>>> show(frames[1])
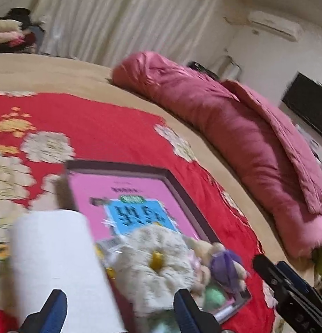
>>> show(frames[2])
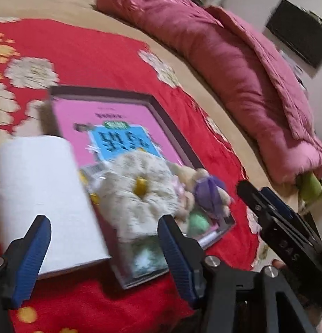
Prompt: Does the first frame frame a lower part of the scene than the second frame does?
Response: No

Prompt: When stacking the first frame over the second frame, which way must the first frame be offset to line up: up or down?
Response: Up

